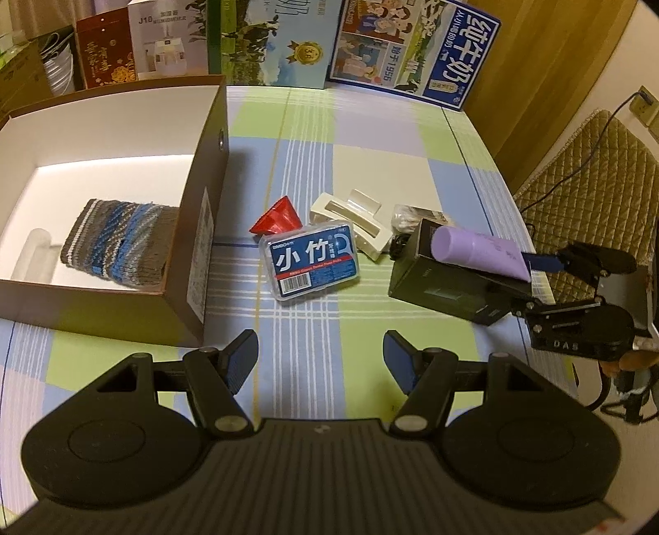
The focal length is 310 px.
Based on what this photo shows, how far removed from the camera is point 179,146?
343mm

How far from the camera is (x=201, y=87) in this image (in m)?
0.27

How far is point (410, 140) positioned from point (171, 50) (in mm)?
427

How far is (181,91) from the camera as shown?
0.27 metres

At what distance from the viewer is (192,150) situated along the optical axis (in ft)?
1.15

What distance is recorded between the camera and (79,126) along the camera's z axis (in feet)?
0.90

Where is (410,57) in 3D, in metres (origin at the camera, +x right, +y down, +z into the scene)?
(0.163, -0.372, 0.453)

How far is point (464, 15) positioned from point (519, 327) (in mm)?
509

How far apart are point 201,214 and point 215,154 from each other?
79 millimetres

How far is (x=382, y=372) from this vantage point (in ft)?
0.87

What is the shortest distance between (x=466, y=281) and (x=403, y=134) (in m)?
0.30

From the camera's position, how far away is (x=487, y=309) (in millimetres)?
277

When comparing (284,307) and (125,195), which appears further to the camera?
(125,195)

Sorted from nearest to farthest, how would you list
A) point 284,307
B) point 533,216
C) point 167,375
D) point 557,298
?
point 167,375, point 284,307, point 557,298, point 533,216

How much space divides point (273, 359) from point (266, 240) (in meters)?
0.10

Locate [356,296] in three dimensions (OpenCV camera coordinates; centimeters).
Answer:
(3.5, 3.4, 30.3)

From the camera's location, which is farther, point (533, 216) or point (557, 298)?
point (533, 216)

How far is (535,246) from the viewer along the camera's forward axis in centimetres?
76.6

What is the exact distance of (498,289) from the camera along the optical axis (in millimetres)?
246

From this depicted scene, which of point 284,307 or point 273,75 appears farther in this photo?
point 273,75

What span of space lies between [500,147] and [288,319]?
0.83m

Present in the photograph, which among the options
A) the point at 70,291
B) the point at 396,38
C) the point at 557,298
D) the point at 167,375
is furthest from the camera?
the point at 557,298

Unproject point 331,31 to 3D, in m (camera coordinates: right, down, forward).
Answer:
(0.015, -0.365, 0.388)
